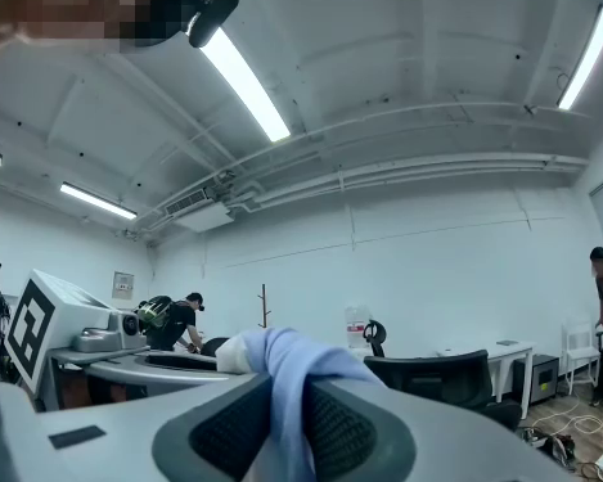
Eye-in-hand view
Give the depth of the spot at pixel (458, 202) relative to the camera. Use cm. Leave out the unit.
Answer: 211.9
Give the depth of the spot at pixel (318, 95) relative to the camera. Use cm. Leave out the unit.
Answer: 212.5
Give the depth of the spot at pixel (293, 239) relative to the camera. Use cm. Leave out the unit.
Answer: 267.8
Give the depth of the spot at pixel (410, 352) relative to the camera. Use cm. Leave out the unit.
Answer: 177.1
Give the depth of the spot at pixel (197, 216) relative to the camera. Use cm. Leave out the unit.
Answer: 272.1
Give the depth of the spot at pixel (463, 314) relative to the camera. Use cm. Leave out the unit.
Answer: 170.7
